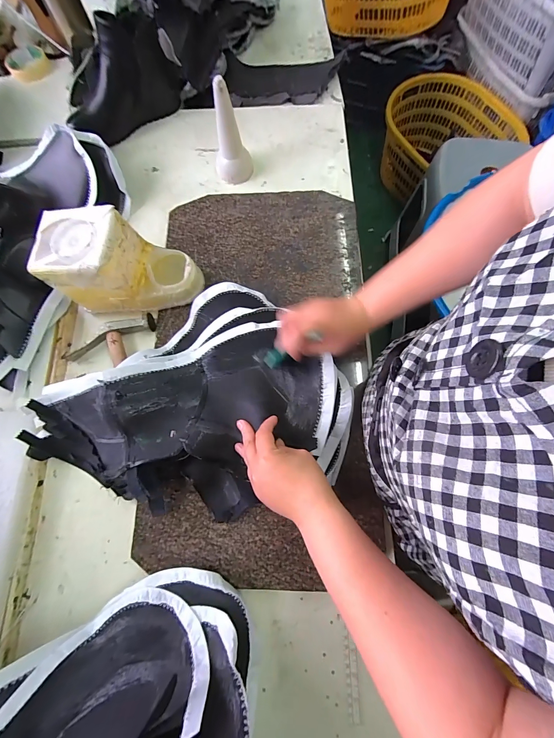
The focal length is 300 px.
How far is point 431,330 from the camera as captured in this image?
0.272m

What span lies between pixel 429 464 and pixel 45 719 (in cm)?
45.7

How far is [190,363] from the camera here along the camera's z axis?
449mm

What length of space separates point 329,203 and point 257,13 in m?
0.613

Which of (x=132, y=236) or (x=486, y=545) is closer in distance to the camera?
(x=486, y=545)

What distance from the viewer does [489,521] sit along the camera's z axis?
0.491 ft

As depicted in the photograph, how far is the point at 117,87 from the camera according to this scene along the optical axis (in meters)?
0.581

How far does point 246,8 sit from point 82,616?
4.110 feet

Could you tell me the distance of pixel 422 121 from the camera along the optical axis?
59.47 inches

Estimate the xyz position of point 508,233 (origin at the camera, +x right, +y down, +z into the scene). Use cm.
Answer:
(23.5, -13.7, 30.2)

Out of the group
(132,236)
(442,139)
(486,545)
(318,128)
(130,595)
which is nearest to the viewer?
(486,545)

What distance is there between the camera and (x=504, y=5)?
1.218 m

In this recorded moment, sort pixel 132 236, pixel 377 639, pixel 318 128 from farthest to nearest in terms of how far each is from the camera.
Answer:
pixel 318 128 > pixel 132 236 > pixel 377 639

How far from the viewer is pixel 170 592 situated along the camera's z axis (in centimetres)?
37.5

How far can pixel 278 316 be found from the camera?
18.17 inches

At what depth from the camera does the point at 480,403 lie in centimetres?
17.4

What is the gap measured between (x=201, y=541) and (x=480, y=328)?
411 mm

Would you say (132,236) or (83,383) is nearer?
(83,383)

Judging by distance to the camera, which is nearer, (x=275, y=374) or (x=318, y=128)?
(x=275, y=374)

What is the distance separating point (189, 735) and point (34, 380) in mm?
514

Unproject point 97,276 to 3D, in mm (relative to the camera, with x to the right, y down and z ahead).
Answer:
(-249, -128, 416)

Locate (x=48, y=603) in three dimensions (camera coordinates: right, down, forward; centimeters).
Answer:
(-31.1, 32.0, 40.2)

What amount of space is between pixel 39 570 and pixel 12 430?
206 millimetres
